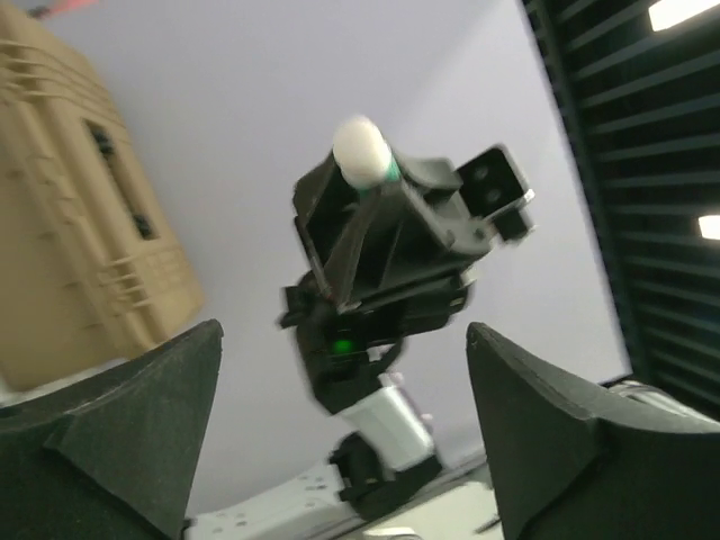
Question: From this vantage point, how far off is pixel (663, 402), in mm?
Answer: 843 mm or so.

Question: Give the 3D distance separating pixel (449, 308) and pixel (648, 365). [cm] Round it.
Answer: That's roughly 304 cm.

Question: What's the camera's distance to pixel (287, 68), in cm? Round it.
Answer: It's 76 cm away.

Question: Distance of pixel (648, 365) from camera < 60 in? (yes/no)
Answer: no

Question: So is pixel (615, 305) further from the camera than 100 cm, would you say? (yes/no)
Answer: yes

